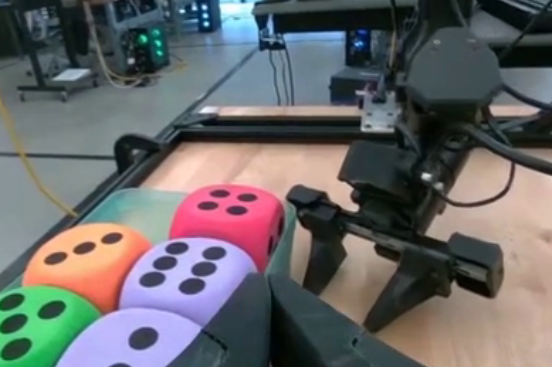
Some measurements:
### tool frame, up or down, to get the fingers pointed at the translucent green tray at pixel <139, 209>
down

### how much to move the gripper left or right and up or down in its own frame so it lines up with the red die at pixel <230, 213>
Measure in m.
left by 0.006m; down by 0.071m

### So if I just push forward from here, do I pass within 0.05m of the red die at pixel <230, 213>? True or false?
false

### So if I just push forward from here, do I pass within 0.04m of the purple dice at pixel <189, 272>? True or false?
false

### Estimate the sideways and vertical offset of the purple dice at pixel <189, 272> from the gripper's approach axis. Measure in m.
left by 0.034m; down by 0.088m

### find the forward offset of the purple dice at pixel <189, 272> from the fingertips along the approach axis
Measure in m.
0.176m

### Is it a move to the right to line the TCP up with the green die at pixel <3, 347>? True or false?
false

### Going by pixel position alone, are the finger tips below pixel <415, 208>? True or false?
true

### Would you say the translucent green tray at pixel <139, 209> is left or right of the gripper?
left

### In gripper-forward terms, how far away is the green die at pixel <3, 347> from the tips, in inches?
4.7in

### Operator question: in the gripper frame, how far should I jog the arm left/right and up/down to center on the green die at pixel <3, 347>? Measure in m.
left by 0.136m; down by 0.107m

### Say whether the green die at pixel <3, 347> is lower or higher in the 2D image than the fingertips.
lower

